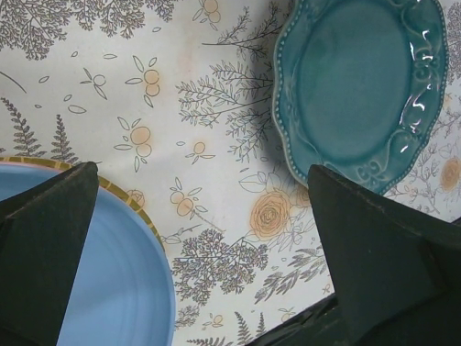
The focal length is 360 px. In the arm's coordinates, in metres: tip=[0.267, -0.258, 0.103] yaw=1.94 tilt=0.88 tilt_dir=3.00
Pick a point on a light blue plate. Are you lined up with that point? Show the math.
Light blue plate: at (122, 297)
Spot straight below the gripper: (134, 141)
Gap right in the picture: about -0.018 m
Gap up in the picture: about -0.086 m
Picture right, in the arm's axes = (cos(yaw), sin(yaw)) = (cos(1.94), sin(1.94)) = (-0.361, 0.933)
Picture up, in the arm's axes = (-sin(yaw), cos(yaw)) = (-0.933, -0.361)
Move = gap right * picture right + gap up * picture up = -0.018 * (-0.361, 0.933) + (-0.086) * (-0.933, -0.361) = (0.087, 0.014) m
Target = tip + move = (0.267, -0.258) + (0.087, 0.014) = (0.354, -0.244) m
Distance to move = sqrt(0.087^2 + 0.014^2) = 0.088 m
Lined up (within 0.02 m)? 0.088 >= 0.02, so no
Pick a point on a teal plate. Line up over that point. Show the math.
Teal plate: at (360, 57)
Spot straight below the gripper: (134, 141)
Gap right in the picture: about 0.187 m
Gap up in the picture: about 0.056 m
Picture right, in the arm's axes = (cos(yaw), sin(yaw)) = (cos(1.94), sin(1.94)) = (-0.361, 0.933)
Picture up, in the arm's axes = (-sin(yaw), cos(yaw)) = (-0.933, -0.361)
Move = gap right * picture right + gap up * picture up = 0.187 * (-0.361, 0.933) + 0.056 * (-0.933, -0.361) = (-0.120, 0.154) m
Target = tip + move = (0.267, -0.258) + (-0.120, 0.154) = (0.147, -0.104) m
Distance to move = sqrt((-0.120)^2 + 0.154^2) = 0.195 m
Lined up already (within 0.02 m)? 0.195 >= 0.02, so no
